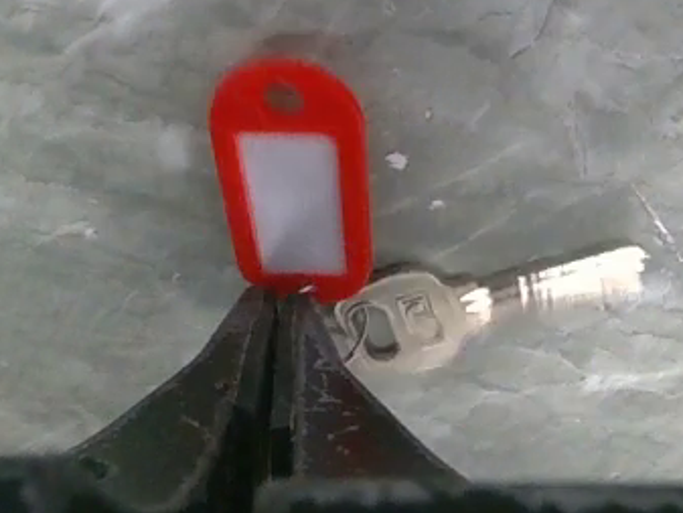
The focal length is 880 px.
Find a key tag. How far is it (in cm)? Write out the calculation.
Position in the image: (286, 124)
Edges: (222, 184), (368, 176)
Apparent size = √((368 - 222)² + (184 - 176)²) = 146 px
Real size ≈ 2.2 cm
Distance = focal length · real size / apparent size = 880 · 2.2 / 146 = 13.3 cm
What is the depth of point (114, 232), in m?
0.141
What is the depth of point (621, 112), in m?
0.133
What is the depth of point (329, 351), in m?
0.113
